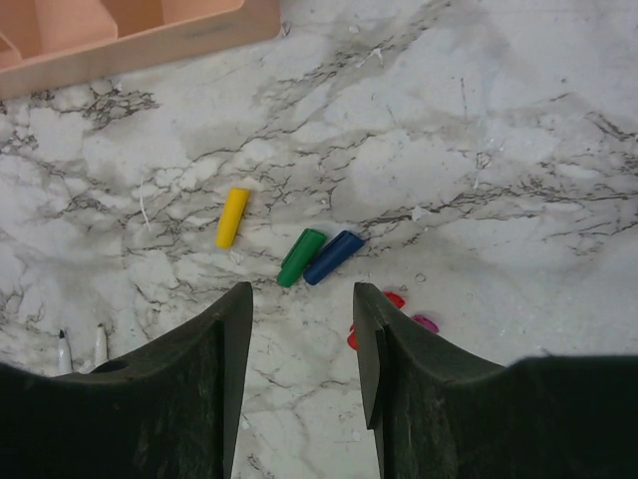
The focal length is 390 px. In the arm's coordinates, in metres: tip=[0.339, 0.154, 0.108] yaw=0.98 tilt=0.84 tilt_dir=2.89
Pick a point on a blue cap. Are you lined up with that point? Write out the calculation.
Blue cap: pixel (346, 243)
Where the gripper would land if it went straight down: (360, 257)
Offset right in the picture: about -0.006 m
Offset up in the picture: about 0.009 m
Picture right, in the arm's axes = (cos(yaw), sin(yaw)) = (cos(0.98), sin(0.98)) = (0.557, 0.830)
Picture up, in the arm's axes = (-sin(yaw), cos(yaw)) = (-0.830, 0.557)
Move = offset right * picture right + offset up * picture up = -0.006 * (0.557, 0.830) + 0.009 * (-0.830, 0.557) = (-0.011, 0.000) m
Target = tip + move = (0.339, 0.154) + (-0.011, 0.000) = (0.328, 0.154) m
Length of the move = sqrt((-0.011)^2 + 0.000^2) = 0.011 m
Lined up (within 0.02 m)? 0.011 < 0.02, so yes
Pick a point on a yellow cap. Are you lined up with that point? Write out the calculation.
Yellow cap: pixel (237, 195)
Where the gripper would land if it went straight down: (360, 257)
Offset right in the picture: about -0.076 m
Offset up in the picture: about 0.037 m
Picture right, in the arm's axes = (cos(yaw), sin(yaw)) = (cos(0.98), sin(0.98)) = (0.557, 0.830)
Picture up, in the arm's axes = (-sin(yaw), cos(yaw)) = (-0.830, 0.557)
Move = offset right * picture right + offset up * picture up = -0.076 * (0.557, 0.830) + 0.037 * (-0.830, 0.557) = (-0.073, -0.042) m
Target = tip + move = (0.339, 0.154) + (-0.073, -0.042) = (0.266, 0.112) m
Length of the move = sqrt((-0.073)^2 + (-0.042)^2) = 0.084 m
Lined up (within 0.02 m)? 0.084 >= 0.02, so no
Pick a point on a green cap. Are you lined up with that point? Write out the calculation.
Green cap: pixel (311, 239)
Where the gripper would land if it went straight down: (360, 257)
Offset right in the picture: about -0.027 m
Offset up in the picture: about 0.010 m
Picture right, in the arm's axes = (cos(yaw), sin(yaw)) = (cos(0.98), sin(0.98)) = (0.557, 0.830)
Picture up, in the arm's axes = (-sin(yaw), cos(yaw)) = (-0.830, 0.557)
Move = offset right * picture right + offset up * picture up = -0.027 * (0.557, 0.830) + 0.010 * (-0.830, 0.557) = (-0.023, -0.017) m
Target = tip + move = (0.339, 0.154) + (-0.023, -0.017) = (0.316, 0.137) m
Length of the move = sqrt((-0.023)^2 + (-0.017)^2) = 0.029 m
Lined up (within 0.02 m)? 0.029 >= 0.02, so no
